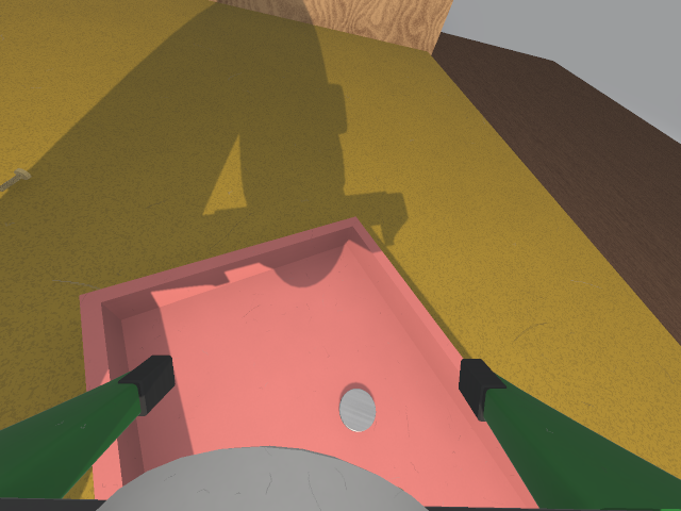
**Question:** Ignoring left-right and up-down, how far ahead of the fingers along the tool axis is the tray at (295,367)?
1: 20 mm 2: 43 mm
**Answer:** 2

**Question:** Does the end effector need a leftward or rightward shift to align with the bolt?
1: left 2: right
**Answer:** 1

**Question:** vertical distance from gripper axis to the bolt (tool frame)?
1: down 76 mm 2: up 76 mm
**Answer:** 2

